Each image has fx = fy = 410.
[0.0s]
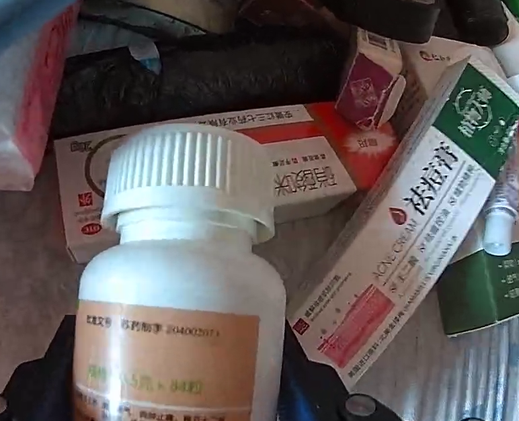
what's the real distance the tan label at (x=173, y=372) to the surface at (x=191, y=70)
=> About 100 millimeters apart.
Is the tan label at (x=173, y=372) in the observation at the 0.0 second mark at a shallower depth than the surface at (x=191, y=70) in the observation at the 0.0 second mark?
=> yes
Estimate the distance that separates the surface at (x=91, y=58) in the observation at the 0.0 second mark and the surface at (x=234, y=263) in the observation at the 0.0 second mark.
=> Close to 92 millimeters.
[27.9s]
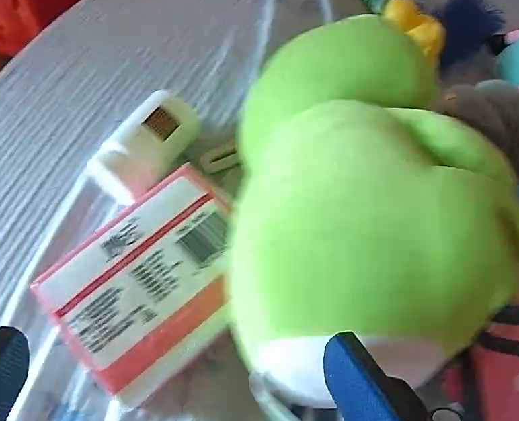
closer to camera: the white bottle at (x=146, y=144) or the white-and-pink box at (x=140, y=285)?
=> The white-and-pink box, I think.
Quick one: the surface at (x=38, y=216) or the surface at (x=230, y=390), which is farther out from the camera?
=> The surface at (x=38, y=216) lies farther out.
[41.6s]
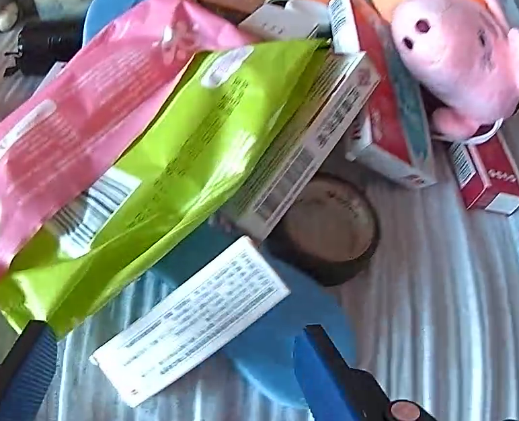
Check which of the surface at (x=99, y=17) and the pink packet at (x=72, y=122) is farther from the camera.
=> That would be the surface at (x=99, y=17).
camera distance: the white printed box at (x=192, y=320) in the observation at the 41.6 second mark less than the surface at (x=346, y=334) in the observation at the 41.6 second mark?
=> yes
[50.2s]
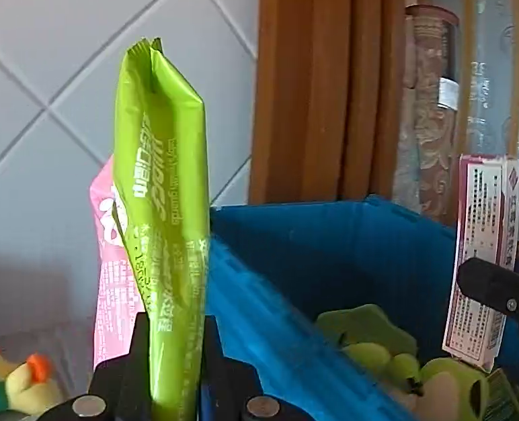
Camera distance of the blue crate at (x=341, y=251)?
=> Close to 691 millimeters.
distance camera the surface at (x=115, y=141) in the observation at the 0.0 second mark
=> The surface at (x=115, y=141) in the observation at the 0.0 second mark sits about 125 millimeters away.
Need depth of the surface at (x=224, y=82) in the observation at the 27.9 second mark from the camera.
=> Roughly 324 millimeters.
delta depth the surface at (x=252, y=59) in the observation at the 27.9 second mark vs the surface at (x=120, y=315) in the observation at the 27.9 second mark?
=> Approximately 164 millimeters.
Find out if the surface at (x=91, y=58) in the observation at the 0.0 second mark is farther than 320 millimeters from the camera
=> no
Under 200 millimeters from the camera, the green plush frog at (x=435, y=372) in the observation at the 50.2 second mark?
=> no
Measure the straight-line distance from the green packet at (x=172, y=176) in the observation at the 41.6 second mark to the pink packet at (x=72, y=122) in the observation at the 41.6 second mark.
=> Around 48 millimeters.
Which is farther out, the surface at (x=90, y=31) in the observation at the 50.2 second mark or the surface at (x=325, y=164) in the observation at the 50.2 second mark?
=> The surface at (x=325, y=164) in the observation at the 50.2 second mark, I'd say.
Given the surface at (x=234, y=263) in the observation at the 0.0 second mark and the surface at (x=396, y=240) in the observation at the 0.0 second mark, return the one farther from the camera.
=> The surface at (x=396, y=240) in the observation at the 0.0 second mark is further away.
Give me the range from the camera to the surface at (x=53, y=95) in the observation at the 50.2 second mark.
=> Depth: 571 millimeters.
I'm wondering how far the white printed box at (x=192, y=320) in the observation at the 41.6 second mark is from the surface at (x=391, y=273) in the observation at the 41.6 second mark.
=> Close to 105 millimeters.
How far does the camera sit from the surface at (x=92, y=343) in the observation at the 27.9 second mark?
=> Its depth is about 170 millimeters.
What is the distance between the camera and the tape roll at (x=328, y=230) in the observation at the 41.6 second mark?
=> Roughly 194 millimeters from the viewpoint.
